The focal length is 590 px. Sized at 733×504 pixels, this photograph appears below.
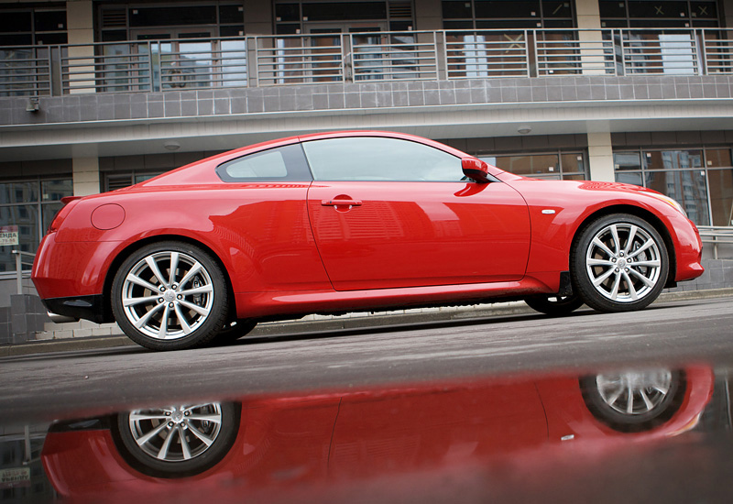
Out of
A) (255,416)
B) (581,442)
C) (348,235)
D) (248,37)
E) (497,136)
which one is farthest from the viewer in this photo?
(497,136)

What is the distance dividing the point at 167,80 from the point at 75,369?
13.2 meters

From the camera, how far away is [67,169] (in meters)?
14.8

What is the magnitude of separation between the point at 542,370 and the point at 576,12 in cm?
1752

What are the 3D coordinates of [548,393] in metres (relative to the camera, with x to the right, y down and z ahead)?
(0.33, 0.26, 1.07)

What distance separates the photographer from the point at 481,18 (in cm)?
1648

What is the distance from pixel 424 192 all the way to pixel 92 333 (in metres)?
7.25

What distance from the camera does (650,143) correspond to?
15617 mm

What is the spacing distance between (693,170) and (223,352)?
1626cm

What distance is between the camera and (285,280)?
10.8ft

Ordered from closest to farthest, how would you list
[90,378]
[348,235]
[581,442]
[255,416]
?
[581,442] → [255,416] → [90,378] → [348,235]

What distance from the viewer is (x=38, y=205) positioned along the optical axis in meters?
14.8

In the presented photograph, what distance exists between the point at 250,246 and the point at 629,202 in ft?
7.75

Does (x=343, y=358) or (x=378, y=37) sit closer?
(x=343, y=358)

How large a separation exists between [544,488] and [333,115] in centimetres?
1307

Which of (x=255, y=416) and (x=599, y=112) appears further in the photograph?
(x=599, y=112)

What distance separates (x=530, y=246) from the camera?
354 centimetres

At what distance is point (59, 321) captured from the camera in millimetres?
3377

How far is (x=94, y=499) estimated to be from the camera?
632 mm

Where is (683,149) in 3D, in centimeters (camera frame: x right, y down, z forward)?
(843, -271, 1571)

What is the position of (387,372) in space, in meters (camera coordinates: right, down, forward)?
(0.05, 0.31, 1.53)

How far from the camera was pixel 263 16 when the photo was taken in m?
16.0
